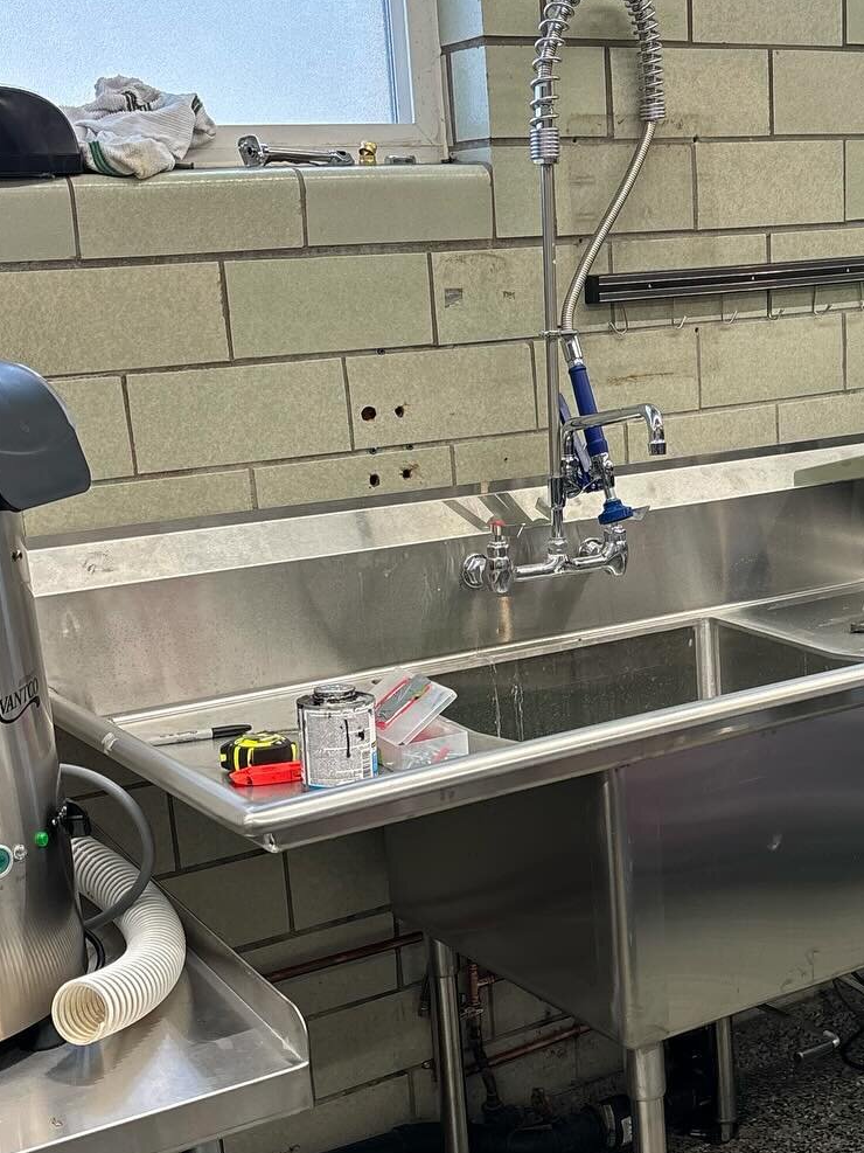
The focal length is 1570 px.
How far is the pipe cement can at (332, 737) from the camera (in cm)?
148.9
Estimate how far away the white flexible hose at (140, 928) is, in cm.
137.9
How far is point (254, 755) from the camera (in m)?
1.537
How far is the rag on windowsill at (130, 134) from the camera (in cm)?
200.6
